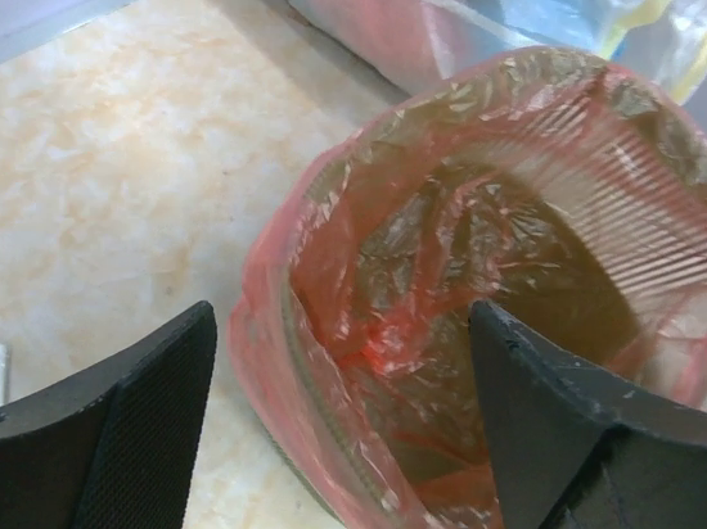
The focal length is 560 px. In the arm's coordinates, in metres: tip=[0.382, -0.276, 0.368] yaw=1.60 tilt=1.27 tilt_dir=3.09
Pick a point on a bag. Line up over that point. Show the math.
Bag: at (536, 191)
Where the gripper would land: (305, 352)
Gap right in the picture ≈ 0.158 m
Gap up in the picture ≈ 0.123 m
Picture right, in the arm's axes = (cos(yaw), sin(yaw)) = (cos(1.60), sin(1.60)) = (-0.029, 1.000)
Picture up, in the arm's axes = (-sin(yaw), cos(yaw)) = (-1.000, -0.029)
Move = gap right × picture right + gap up × picture up = 0.158 × (-0.029, 1.000) + 0.123 × (-1.000, -0.029) = (-0.128, 0.154) m
Goal = tip + move = (0.382, -0.276) + (-0.128, 0.154) = (0.254, -0.122) m
Length of the move = √((-0.128)² + 0.154²) = 0.200 m
Lined up already (within 0.02 m)? 0.200 ≥ 0.02, so no
